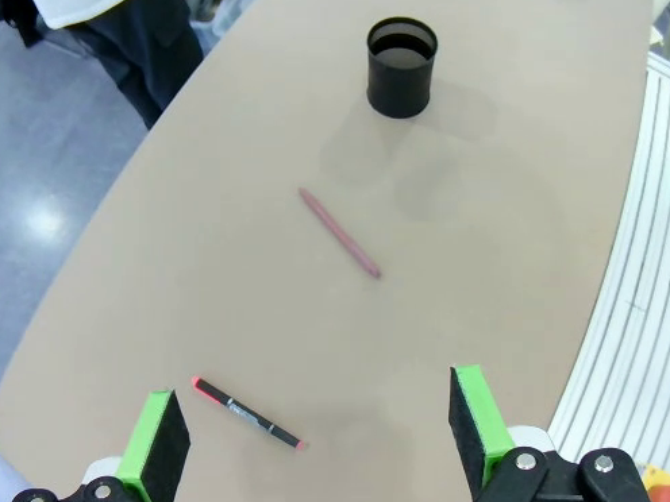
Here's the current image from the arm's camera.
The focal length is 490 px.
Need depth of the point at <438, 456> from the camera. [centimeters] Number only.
47.5
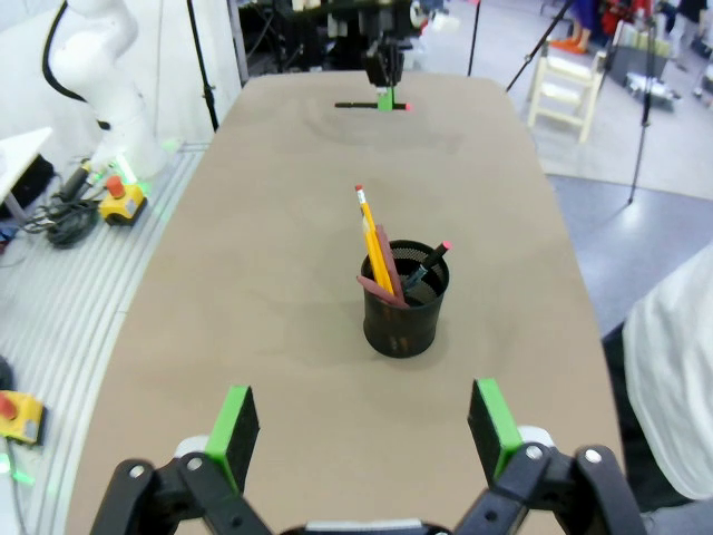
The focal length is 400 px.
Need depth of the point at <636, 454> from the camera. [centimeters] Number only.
49.9
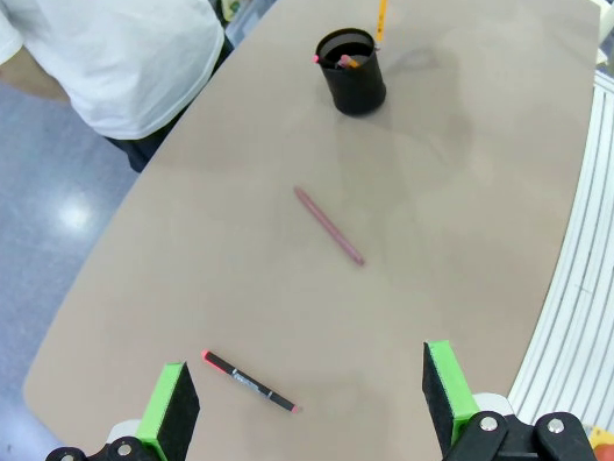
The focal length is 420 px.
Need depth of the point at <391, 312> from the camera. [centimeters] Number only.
51.3
